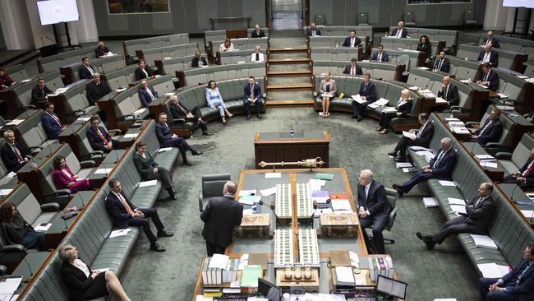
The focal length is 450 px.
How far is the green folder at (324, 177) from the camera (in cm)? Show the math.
Edge pixels: (315, 175), (333, 177)
Physical size ~ 29.6 cm
Size in the image = sqrt((333 - 315)**2 + (177 - 175)**2) = 18 px
Depth = focal length * physical size / size in the image = 450 * 29.6 / 18 = 740.0 cm
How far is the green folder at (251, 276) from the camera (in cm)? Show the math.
Edge pixels: (241, 276), (262, 276)
Physical size ~ 23.4 cm
Size in the image = 262 - 241 = 21 px
Depth = focal length * physical size / size in the image = 450 * 23.4 / 21 = 501.4 cm
